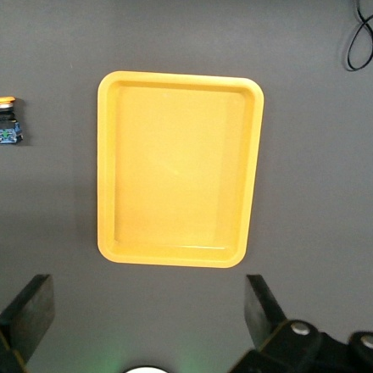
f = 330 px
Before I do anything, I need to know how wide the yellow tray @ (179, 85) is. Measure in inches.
That'd be about 10.4 in.
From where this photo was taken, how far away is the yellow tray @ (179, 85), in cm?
About 53.4 cm from the camera.
